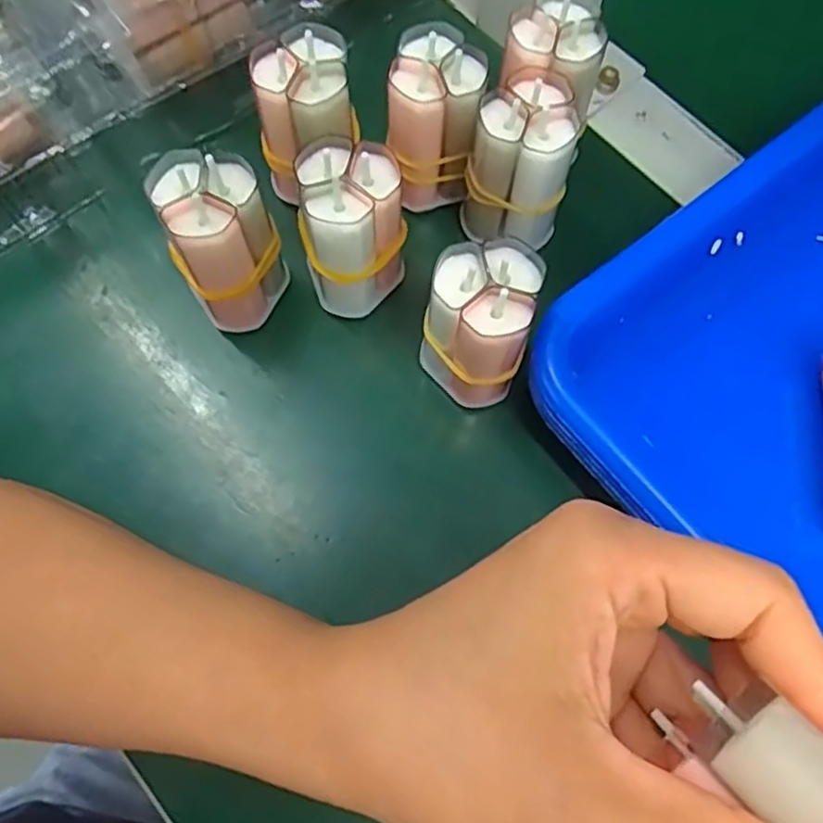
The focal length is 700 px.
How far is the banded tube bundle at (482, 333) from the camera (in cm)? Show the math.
Endpoints: (504, 238), (460, 405)
Real size ~ 5.9 cm
Size in the image = sqrt((504 - 460)**2 + (405 - 238)**2) = 173 px
Distance from the camera = focal length * real size / size in the image = 700 * 5.9 / 173 = 23.9 cm
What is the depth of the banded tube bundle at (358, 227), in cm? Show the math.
Endpoints: (333, 136), (360, 319)
Real size ~ 6.5 cm
Size in the image = sqrt((360 - 333)**2 + (319 - 136)**2) = 185 px
Distance from the camera = focal length * real size / size in the image = 700 * 6.5 / 185 = 24.6 cm
